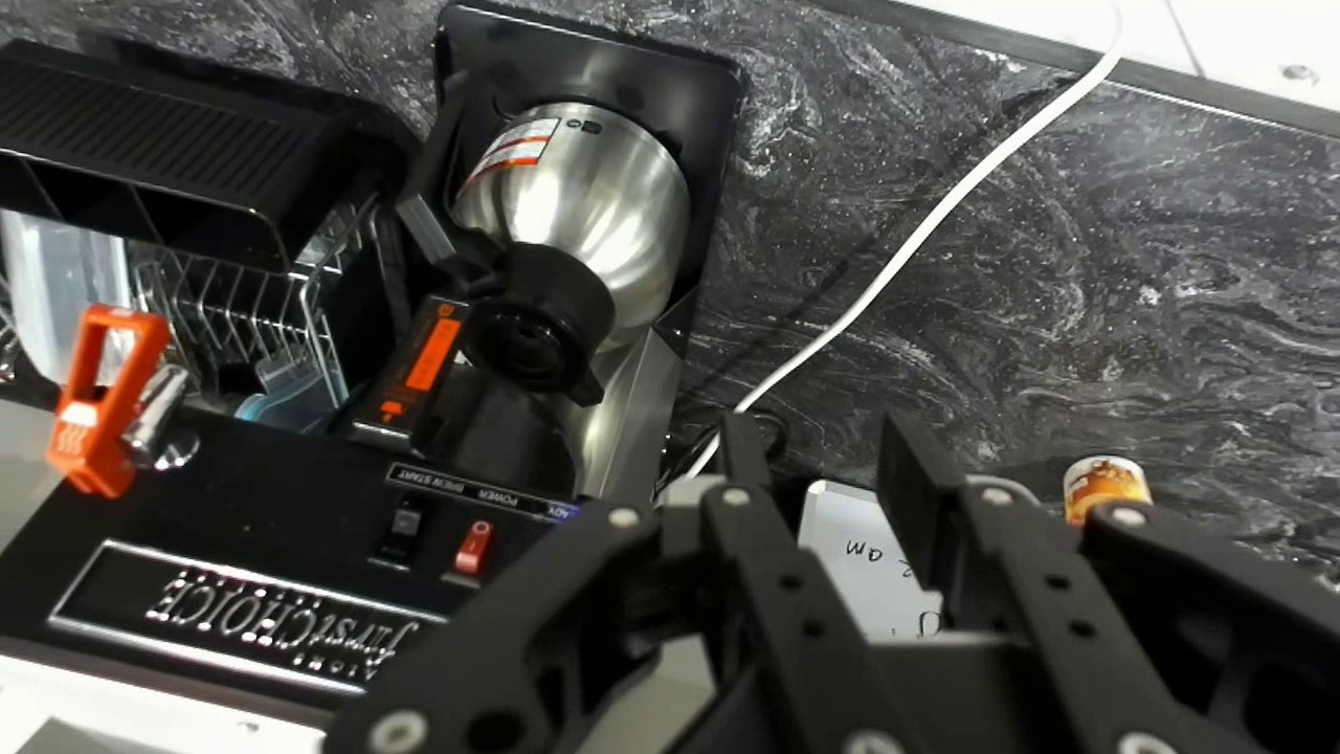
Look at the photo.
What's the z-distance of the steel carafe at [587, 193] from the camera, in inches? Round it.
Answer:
20 inches
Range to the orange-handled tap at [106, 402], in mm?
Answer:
257 millimeters
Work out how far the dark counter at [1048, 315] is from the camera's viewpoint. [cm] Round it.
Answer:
64 centimeters
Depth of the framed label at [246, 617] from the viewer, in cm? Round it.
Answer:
27 centimeters
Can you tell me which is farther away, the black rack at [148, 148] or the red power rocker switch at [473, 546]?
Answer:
the black rack
